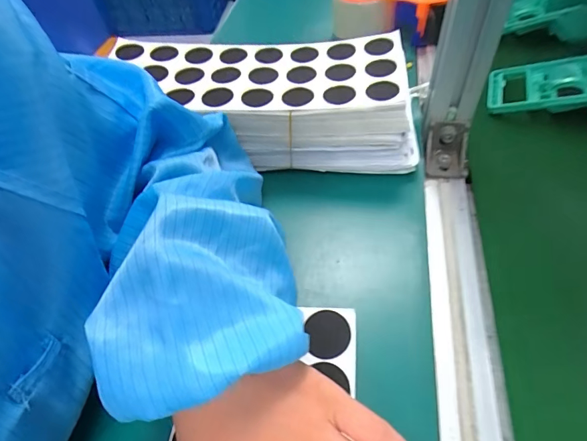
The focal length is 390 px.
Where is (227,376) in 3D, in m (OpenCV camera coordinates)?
(-0.027, 0.065, 0.161)

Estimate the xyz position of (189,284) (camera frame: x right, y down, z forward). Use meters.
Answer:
(-0.048, 0.029, 0.176)

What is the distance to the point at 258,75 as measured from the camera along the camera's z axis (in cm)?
36.3

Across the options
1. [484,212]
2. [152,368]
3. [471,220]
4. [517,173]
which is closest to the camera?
[152,368]

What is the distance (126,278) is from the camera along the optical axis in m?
0.178

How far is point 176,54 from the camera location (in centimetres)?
40.7

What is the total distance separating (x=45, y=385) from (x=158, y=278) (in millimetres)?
101

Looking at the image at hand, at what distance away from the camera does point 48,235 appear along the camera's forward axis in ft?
0.651

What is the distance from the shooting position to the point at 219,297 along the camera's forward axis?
0.588ft

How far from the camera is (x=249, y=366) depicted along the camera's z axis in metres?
0.162

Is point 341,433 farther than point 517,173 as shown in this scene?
No

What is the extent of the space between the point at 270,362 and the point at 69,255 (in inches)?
4.89

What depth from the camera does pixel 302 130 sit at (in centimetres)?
35.2

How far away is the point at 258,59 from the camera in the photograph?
39.6 cm

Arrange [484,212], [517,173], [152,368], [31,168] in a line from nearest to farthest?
[152,368] < [31,168] < [517,173] < [484,212]

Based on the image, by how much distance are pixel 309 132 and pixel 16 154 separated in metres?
0.231

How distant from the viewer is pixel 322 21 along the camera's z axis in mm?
693

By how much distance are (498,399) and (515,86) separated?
384 mm

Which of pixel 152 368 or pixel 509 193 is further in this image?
pixel 509 193

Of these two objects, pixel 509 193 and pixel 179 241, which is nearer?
pixel 179 241

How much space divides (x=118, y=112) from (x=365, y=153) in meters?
0.214

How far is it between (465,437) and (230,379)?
173 mm

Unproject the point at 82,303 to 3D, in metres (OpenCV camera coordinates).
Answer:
(-0.119, 0.047, 0.218)
